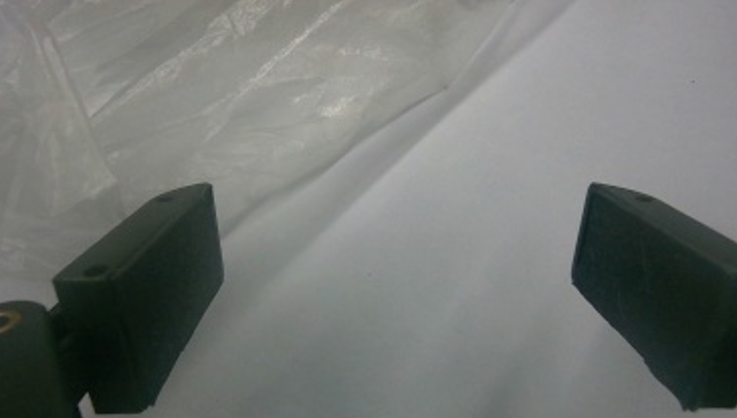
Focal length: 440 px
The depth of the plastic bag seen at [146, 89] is 187 millimeters.
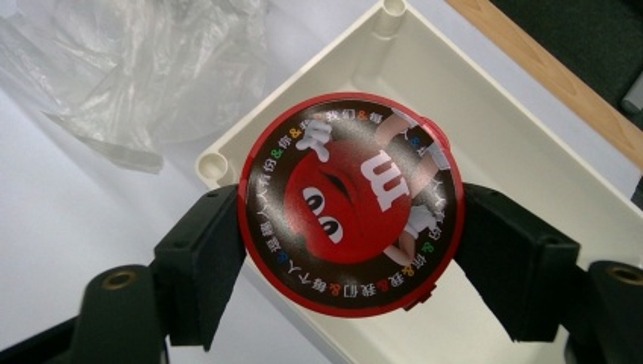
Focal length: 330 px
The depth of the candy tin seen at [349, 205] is 87 millimeters.
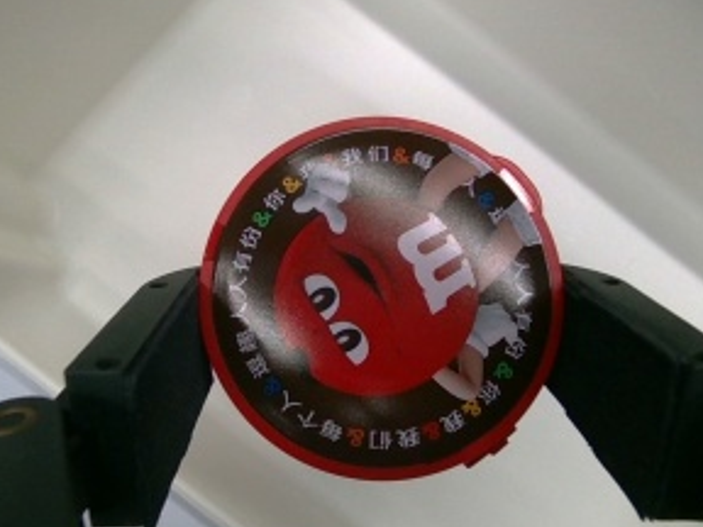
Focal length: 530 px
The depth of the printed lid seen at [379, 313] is 89 millimeters.
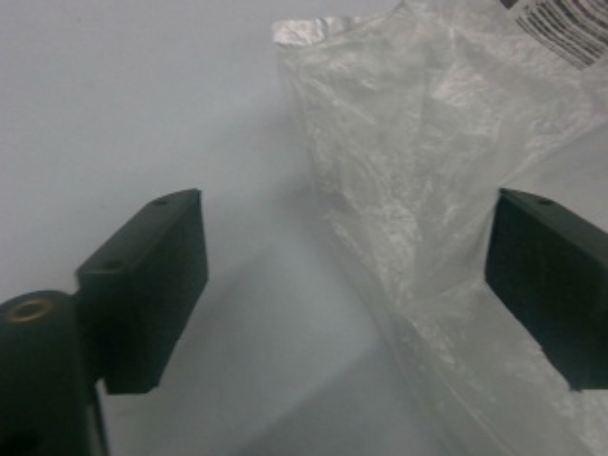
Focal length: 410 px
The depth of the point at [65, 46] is 152 millimeters.
